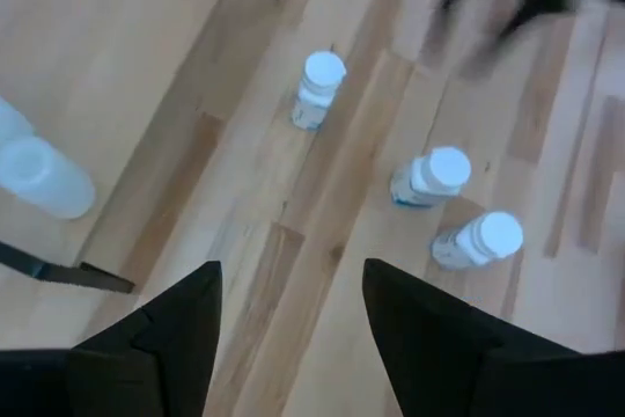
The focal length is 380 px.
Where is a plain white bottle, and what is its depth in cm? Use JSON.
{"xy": [35, 172], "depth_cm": 19.5}
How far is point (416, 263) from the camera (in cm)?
40.2
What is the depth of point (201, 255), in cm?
39.0
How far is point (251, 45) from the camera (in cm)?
45.6
